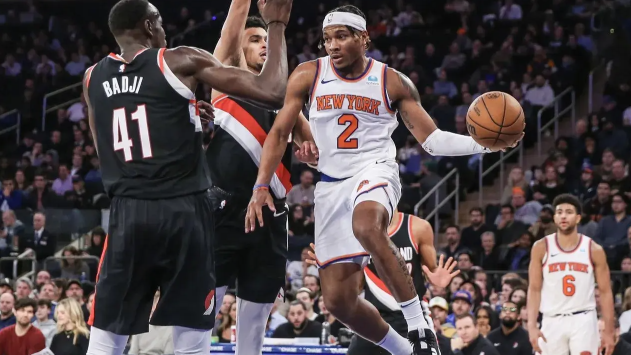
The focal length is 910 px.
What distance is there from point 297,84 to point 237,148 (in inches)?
28.4

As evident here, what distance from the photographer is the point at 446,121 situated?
18.0 metres

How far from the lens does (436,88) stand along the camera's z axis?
19.8 metres

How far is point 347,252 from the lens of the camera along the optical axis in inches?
249

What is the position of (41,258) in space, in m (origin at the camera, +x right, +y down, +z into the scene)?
(-5.10, 1.50, 16.89)

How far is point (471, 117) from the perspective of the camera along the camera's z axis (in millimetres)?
6034

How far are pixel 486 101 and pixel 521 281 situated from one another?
638 centimetres

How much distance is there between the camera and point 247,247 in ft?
19.9

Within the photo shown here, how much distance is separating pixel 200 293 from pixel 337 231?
5.71 ft

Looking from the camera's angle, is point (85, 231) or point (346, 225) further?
point (85, 231)

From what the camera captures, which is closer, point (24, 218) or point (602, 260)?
point (602, 260)

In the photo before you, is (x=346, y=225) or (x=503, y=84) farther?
(x=503, y=84)

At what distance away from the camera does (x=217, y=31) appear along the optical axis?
79.8 feet

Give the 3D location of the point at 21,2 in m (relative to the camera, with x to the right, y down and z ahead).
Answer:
(-8.70, -5.17, 26.85)

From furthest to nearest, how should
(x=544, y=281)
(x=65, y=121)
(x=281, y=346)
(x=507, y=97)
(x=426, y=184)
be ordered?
(x=65, y=121) > (x=426, y=184) > (x=544, y=281) > (x=281, y=346) > (x=507, y=97)

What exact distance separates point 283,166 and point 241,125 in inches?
16.3

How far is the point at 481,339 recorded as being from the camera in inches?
393

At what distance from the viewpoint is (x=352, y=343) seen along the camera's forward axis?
758cm

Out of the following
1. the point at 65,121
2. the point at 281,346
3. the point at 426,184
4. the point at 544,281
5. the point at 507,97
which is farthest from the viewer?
the point at 65,121

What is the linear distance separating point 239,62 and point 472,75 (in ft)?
47.5

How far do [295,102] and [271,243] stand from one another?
106 cm

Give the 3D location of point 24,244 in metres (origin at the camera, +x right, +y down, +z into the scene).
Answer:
(-5.47, 1.25, 17.06)

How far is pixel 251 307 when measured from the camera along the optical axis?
6051 mm
